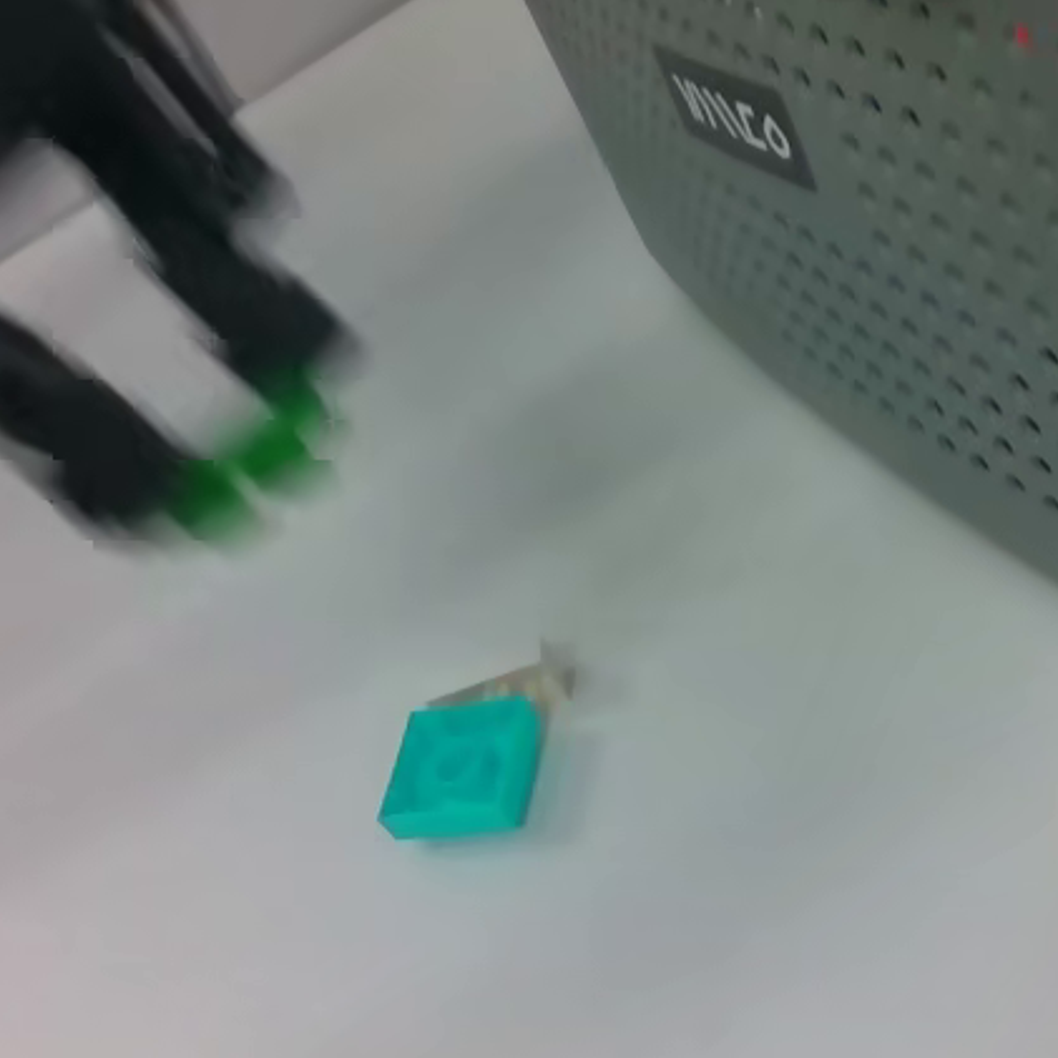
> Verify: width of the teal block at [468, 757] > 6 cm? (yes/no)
No.
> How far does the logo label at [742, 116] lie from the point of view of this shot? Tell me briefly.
In camera coordinates, the logo label at [742, 116] has a depth of 0.298 m.
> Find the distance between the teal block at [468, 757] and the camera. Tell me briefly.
Looking through the camera, the teal block at [468, 757] is about 0.346 m away.
